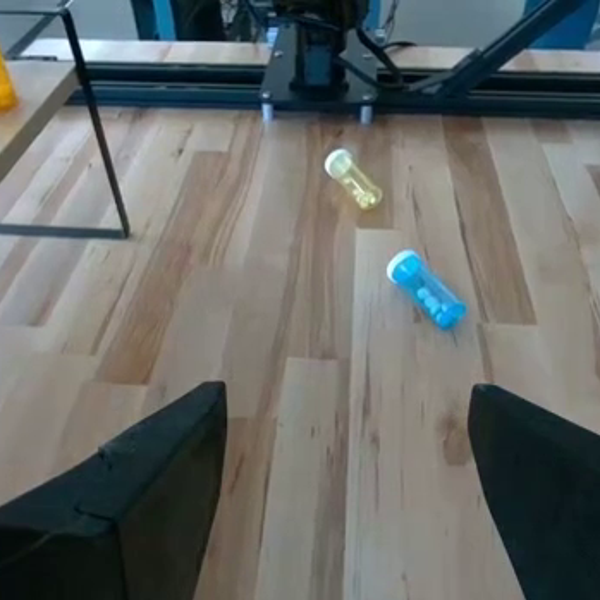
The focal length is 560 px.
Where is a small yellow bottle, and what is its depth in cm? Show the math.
Location: (341, 165)
Edge pixels: (330, 154), (377, 204)
Size in pixels = √((377 − 330)² + (204 − 154)²) = 69 px
Physical size ≈ 6.5 cm
Depth = focal length × physical size ÷ size in pixels = 560 × 6.5 ÷ 69 = 52.8 cm
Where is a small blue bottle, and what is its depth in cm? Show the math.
Location: (439, 303)
Edge pixels: (394, 257), (458, 321)
Size in pixels = √((458 − 394)² + (321 − 257)²) = 91 px
Physical size ≈ 6.8 cm
Depth = focal length × physical size ÷ size in pixels = 560 × 6.8 ÷ 91 = 41.8 cm
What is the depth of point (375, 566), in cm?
29.0
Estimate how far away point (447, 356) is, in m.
0.383
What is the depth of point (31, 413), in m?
0.356
